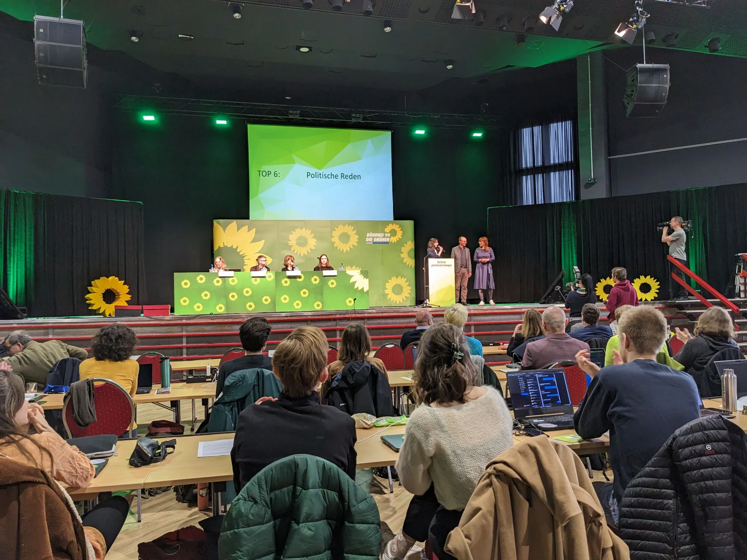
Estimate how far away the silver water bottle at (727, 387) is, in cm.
283.6
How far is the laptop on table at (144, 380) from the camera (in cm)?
423.0
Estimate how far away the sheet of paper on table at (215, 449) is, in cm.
239.1
